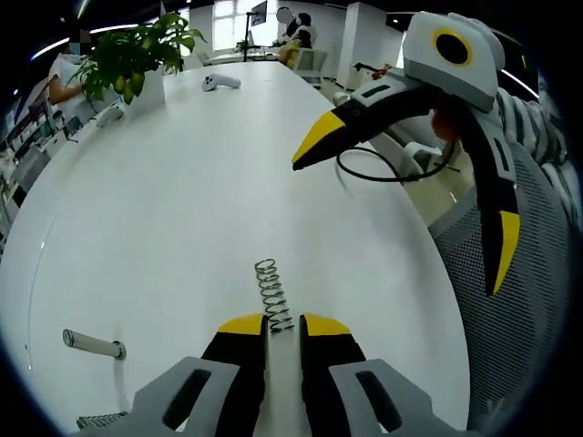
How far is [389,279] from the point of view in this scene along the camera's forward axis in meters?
0.144

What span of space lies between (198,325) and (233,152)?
0.206 meters

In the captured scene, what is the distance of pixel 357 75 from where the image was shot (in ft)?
9.277

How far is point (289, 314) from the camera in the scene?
12.4cm

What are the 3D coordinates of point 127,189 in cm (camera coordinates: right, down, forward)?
(-20.8, -4.9, 18.4)

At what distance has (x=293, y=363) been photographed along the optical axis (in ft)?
0.338

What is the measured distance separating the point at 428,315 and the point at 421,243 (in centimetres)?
7.8

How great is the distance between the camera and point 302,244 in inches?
6.24

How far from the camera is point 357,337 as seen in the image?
0.378 feet

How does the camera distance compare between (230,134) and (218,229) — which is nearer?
(218,229)

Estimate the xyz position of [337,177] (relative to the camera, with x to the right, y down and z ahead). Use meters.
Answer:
(0.058, -0.057, 0.215)

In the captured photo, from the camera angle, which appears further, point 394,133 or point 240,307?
point 394,133

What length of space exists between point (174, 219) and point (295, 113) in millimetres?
303

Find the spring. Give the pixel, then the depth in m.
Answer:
[272,294], 0.132 m

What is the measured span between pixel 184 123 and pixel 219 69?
0.945m

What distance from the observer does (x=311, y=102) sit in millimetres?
392

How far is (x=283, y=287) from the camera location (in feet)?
0.445

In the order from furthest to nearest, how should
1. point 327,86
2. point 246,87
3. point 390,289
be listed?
point 327,86
point 246,87
point 390,289
